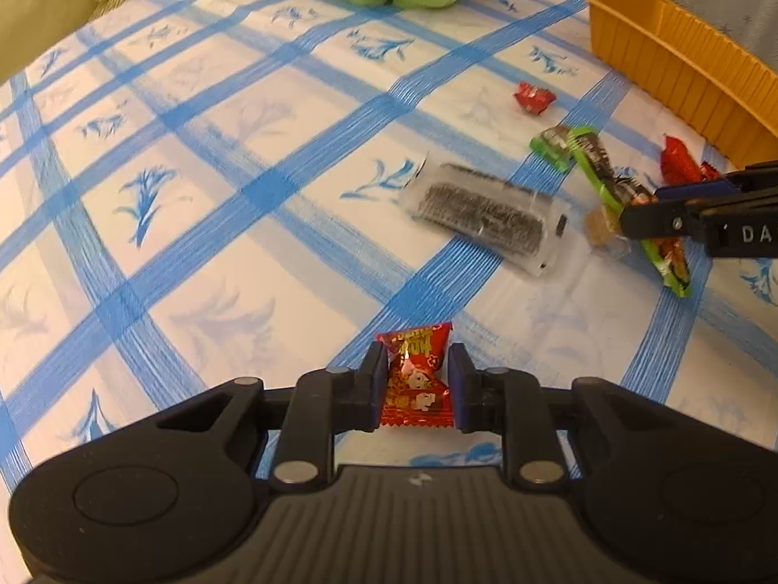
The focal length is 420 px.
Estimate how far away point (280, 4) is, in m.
0.382
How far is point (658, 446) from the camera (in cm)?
6.0
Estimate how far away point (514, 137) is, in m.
0.277
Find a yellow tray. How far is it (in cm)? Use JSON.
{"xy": [676, 57], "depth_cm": 28.5}
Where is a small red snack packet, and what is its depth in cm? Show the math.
Location: (416, 400)
Endpoints: (414, 328), (415, 425)
Span in pixels = sqrt((415 - 414)**2 + (425 - 328)**2) = 97 px
Physical span ~ 3.6 cm
Depth = focal length * physical span / span in pixels = 420 * 3.6 / 97 = 15.6 cm
